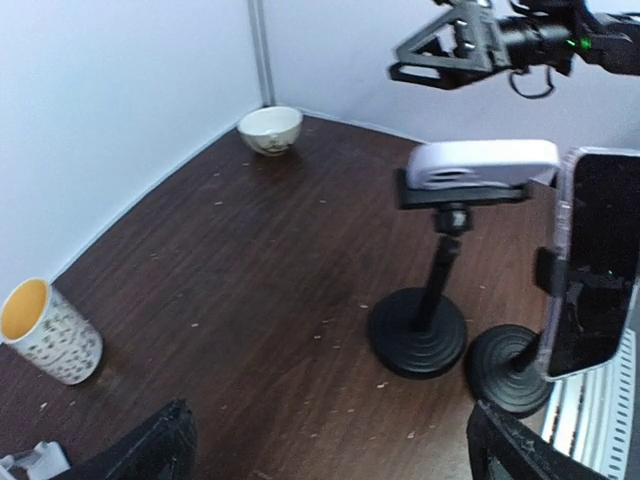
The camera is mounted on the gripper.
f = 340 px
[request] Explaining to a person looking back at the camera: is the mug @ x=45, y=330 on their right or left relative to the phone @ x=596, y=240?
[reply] Right
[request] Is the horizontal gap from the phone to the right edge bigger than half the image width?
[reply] No
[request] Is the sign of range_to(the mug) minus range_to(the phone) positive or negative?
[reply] Positive
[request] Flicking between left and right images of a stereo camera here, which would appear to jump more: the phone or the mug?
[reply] The phone
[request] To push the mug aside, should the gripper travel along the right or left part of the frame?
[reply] Left
